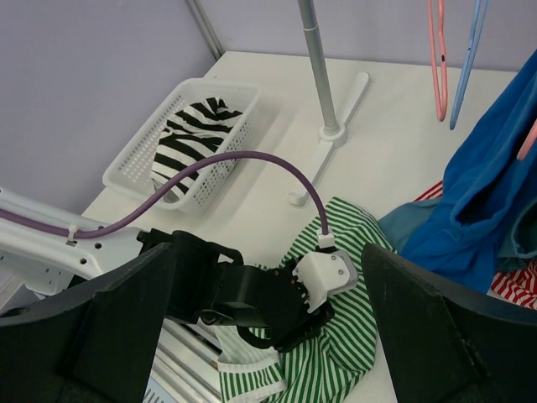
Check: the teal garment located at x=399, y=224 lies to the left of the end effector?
No.

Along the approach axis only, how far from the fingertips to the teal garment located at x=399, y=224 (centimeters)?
24.2 centimeters.

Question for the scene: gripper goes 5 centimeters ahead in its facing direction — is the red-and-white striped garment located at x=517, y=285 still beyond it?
Yes.

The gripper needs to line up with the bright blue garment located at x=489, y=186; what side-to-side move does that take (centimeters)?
Right: 22.5 centimeters.

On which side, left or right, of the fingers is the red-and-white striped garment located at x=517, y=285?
Right.

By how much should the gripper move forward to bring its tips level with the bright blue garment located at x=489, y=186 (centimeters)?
14.6 centimeters.

